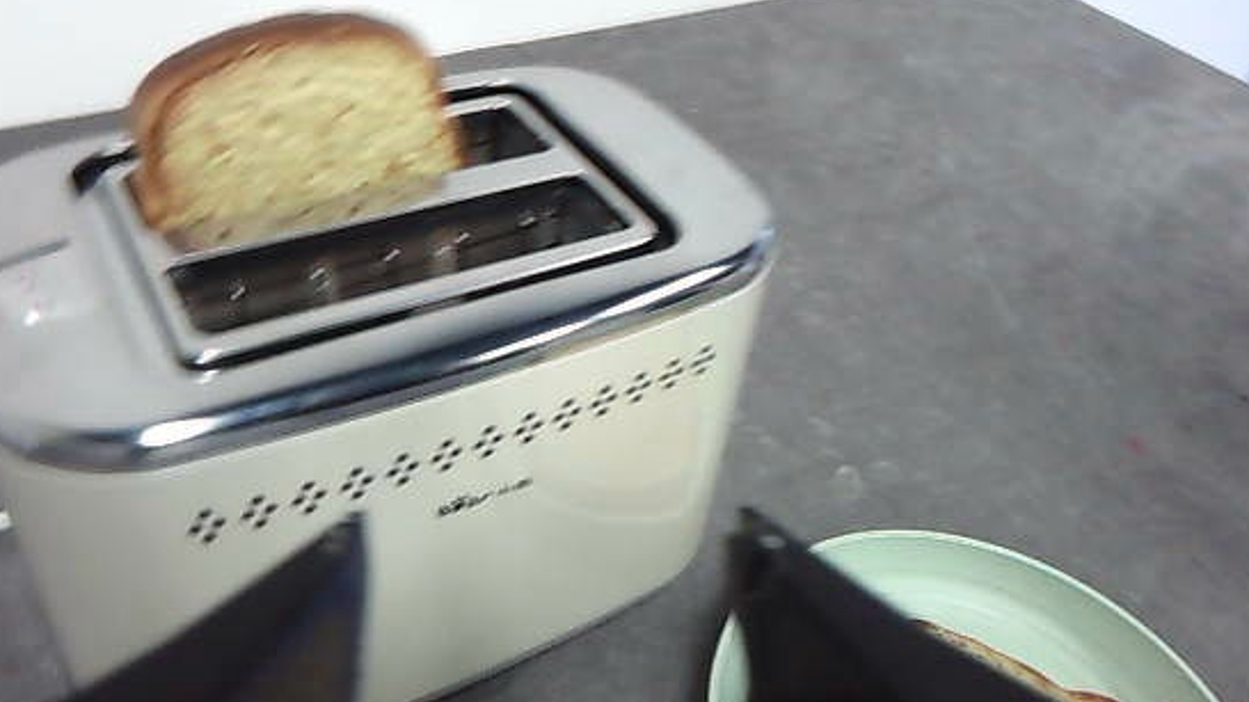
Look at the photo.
What length does the bread seen at <291, 122> have? No need to be exact. 10 cm.
is the bread seen at <291, 122> thinner than 3.9 cm across No.
Of the two, the plate seen at <973, 586> and the toaster seen at <490, 369>, which one is farther back? The plate.
What distance is there between the toaster seen at <490, 369> and the plate seen at <973, 586>? No need to be exact. 27 cm.
Tell me the distance from the viewpoint to the bread seen at <291, 122>. No need to be exact. 32 cm.
